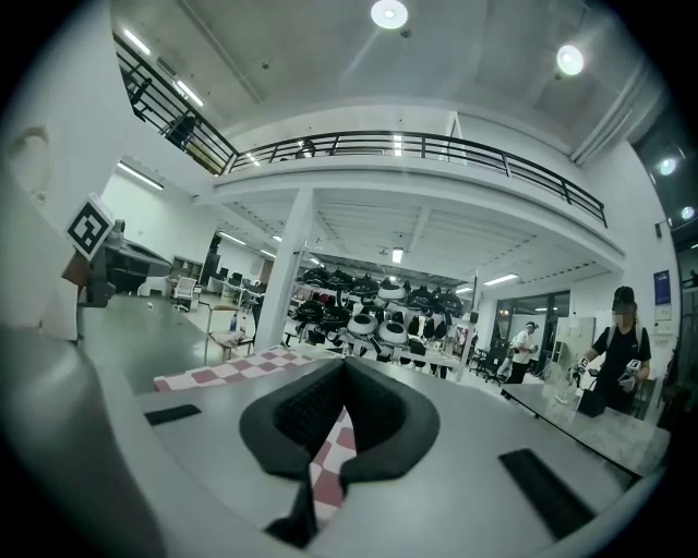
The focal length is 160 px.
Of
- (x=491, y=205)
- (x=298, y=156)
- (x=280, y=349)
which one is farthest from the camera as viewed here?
(x=298, y=156)

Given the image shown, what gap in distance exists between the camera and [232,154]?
110.88 inches

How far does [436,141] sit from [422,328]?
2.77m

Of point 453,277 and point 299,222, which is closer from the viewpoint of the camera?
point 453,277

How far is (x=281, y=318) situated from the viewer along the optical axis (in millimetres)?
1799

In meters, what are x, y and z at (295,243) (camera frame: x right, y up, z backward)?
(-0.591, 0.363, -1.831)

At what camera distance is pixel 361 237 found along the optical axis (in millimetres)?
3769

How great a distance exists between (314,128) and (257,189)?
3.98 metres

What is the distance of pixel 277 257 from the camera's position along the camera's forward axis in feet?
6.03

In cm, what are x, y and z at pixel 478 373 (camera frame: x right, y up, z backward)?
(391.2, -292.3, -371.4)

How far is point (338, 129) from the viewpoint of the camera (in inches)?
165.14

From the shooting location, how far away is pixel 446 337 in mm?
1859

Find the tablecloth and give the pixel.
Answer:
(327, 464)

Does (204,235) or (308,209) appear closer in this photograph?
(308,209)

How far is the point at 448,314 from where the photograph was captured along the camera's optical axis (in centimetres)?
137.3

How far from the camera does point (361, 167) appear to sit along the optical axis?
1.76 m

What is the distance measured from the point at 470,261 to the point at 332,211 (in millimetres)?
3315

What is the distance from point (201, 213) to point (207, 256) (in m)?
1.35
